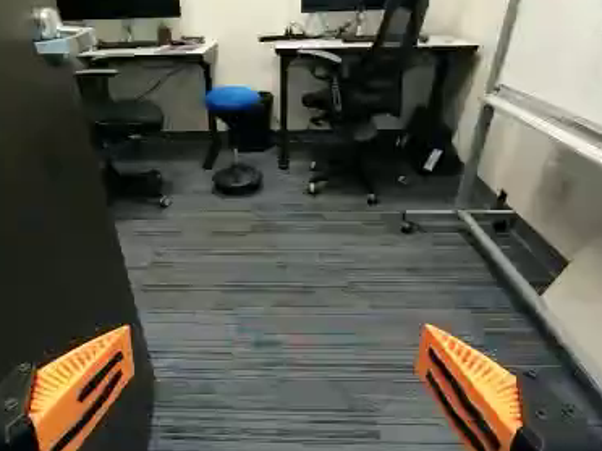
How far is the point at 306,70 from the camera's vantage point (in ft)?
10.192

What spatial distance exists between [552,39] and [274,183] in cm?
164.1

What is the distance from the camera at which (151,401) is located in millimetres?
1087

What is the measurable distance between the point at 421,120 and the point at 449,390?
10.405 feet

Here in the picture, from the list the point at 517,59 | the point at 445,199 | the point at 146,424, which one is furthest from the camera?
the point at 445,199

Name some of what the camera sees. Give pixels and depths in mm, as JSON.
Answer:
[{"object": "blue stool", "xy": [233, 101], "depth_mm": 2133}, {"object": "office chair", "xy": [381, 73], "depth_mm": 2167}, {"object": "wheeled stand", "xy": [479, 151], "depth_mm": 1932}]

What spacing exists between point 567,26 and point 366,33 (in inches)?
69.57

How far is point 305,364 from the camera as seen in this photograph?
1297 mm

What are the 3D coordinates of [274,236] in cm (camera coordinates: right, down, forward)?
(-15.0, 6.2, 202.5)

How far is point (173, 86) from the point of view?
311.7cm

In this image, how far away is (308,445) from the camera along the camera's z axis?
3.441 ft

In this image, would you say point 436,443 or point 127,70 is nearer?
point 436,443

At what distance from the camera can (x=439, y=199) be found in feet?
8.063

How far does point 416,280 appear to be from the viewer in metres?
1.742

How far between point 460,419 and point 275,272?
5.346 feet

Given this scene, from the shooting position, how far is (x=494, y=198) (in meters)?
2.301

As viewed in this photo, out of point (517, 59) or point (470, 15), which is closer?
point (517, 59)

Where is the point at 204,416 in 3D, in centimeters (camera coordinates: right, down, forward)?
(-29.4, 57.8, 110.5)
